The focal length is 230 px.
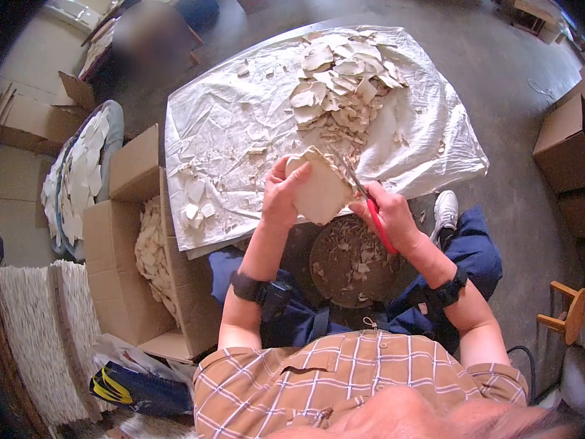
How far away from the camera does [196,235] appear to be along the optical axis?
55.8cm

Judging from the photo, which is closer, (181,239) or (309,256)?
(181,239)

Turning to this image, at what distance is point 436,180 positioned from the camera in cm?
41.9

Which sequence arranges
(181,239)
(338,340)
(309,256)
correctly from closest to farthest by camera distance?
(338,340) < (181,239) < (309,256)

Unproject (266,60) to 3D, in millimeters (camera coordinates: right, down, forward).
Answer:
(-81, -483, 557)

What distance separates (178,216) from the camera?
57.2cm

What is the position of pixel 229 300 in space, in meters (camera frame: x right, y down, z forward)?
(-0.102, 0.128, 0.336)

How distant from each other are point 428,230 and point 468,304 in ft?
1.599

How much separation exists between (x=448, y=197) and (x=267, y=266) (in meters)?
0.654

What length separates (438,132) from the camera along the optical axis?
1.372 ft

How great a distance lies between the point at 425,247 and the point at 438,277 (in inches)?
2.00

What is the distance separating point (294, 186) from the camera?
0.313 m

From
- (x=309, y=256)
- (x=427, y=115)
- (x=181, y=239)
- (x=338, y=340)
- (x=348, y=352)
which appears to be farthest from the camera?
(x=309, y=256)

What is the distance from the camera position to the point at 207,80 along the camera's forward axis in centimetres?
61.4

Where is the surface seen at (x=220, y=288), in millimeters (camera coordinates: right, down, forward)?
(-140, 131, 404)

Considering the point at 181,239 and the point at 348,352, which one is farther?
the point at 181,239

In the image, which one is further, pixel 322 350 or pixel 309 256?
pixel 309 256

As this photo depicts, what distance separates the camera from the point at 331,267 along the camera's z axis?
0.736m

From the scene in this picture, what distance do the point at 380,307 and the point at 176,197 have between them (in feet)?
2.117

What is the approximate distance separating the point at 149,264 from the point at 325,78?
864mm

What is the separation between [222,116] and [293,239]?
1.526ft

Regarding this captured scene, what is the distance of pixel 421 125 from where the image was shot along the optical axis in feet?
1.421

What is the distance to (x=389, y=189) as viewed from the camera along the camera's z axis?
442 mm
